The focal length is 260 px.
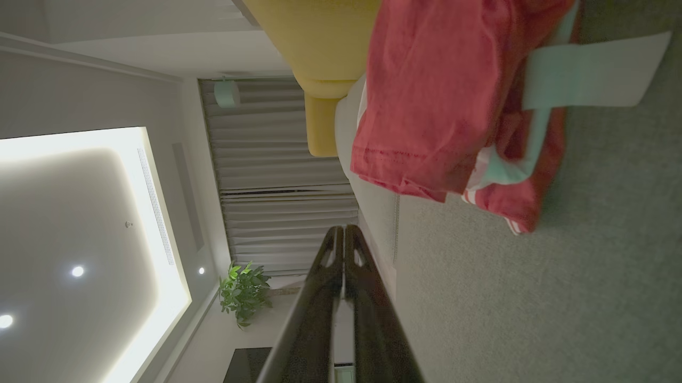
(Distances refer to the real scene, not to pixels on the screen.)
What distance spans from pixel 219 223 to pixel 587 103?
13.965ft

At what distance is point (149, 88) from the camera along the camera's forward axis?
9.058 ft

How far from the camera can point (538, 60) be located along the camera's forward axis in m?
0.11

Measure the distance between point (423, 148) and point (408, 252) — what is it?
248mm

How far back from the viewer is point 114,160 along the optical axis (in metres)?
2.32

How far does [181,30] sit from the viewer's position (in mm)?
1519

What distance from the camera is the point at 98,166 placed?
2148 mm

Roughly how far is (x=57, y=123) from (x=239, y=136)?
1943 mm

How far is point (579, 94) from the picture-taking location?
0.11m

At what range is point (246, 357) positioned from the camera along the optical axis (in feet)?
9.11

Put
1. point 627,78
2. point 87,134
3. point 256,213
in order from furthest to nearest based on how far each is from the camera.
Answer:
point 256,213 > point 87,134 > point 627,78

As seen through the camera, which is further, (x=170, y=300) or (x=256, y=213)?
(x=256, y=213)

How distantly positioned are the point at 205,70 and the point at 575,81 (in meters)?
3.42

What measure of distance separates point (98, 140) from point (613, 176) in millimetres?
3028

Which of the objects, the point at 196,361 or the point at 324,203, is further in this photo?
the point at 324,203

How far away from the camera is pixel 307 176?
12.421ft

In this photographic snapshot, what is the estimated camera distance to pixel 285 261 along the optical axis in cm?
422.6

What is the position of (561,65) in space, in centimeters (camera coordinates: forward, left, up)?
(11.0, -9.6, 6.4)

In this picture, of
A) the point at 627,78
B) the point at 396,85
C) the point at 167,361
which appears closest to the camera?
the point at 627,78

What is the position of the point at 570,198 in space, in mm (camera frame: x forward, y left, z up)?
(123, -109, 7)

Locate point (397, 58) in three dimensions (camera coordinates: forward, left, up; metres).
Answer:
(0.167, -0.036, 0.099)

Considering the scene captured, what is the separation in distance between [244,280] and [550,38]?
12.214ft

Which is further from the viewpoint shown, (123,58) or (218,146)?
(218,146)
